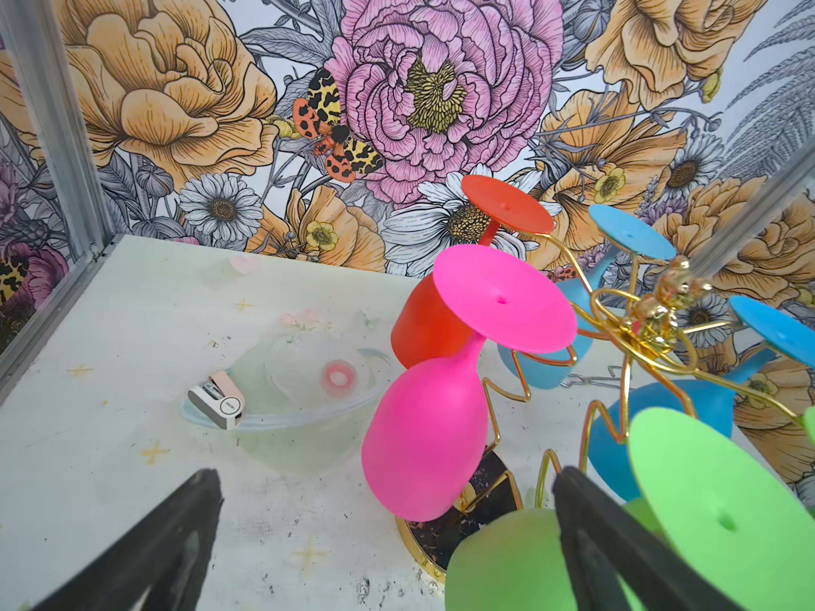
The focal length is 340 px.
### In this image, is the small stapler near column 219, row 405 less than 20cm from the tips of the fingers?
Nope

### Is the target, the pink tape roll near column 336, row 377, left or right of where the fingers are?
left

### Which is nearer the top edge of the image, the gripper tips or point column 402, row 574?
The gripper tips

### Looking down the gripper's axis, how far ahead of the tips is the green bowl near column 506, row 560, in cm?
4

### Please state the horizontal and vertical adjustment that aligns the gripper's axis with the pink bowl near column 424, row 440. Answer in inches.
1 right / 3 down

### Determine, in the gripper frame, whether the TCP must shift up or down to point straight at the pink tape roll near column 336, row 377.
down

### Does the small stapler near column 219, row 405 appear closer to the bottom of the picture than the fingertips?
Nope

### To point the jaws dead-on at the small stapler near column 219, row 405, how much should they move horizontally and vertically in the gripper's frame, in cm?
18 left / 19 down

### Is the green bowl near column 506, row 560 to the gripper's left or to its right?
right

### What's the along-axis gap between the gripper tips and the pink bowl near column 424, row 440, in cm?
9

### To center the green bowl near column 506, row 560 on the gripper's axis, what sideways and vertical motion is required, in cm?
6 right / 11 down

